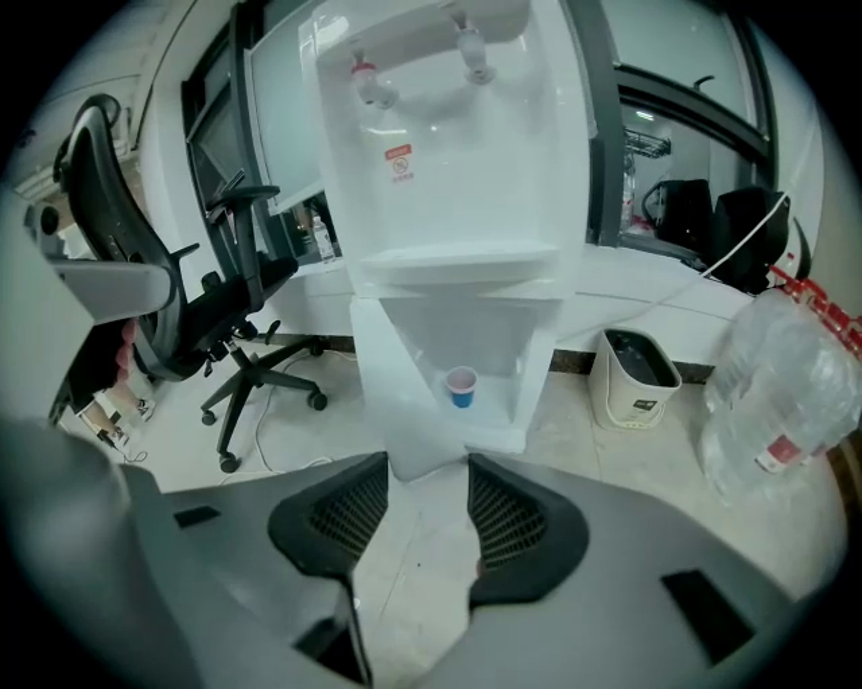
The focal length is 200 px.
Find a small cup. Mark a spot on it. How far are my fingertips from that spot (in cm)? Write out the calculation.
Where the fingertips would meet: at (419, 443), depth: about 10.7 cm
Small cup: at (462, 378), depth: about 45.6 cm
Ahead = object depth - fingertip depth = 45.6 - 10.7 = 34.9 cm
Right of the fingertips: about 7.6 cm
Down from the fingertips: about 1.6 cm
Distance = sqrt(ahead^2 + right^2 + down^2) = sqrt(34.9^2 + 7.6^2 + 1.6^2) = 35.8 cm
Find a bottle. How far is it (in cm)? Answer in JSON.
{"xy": [321, 236], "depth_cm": 78.1}
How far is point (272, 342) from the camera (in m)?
1.058
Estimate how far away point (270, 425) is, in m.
0.585
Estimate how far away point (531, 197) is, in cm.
16.8
